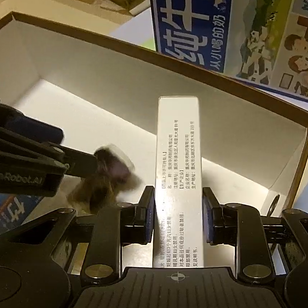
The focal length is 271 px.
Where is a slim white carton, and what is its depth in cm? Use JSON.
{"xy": [178, 164], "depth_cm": 13.6}
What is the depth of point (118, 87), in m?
0.257
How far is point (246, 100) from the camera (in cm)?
18.1
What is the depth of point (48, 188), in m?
0.122
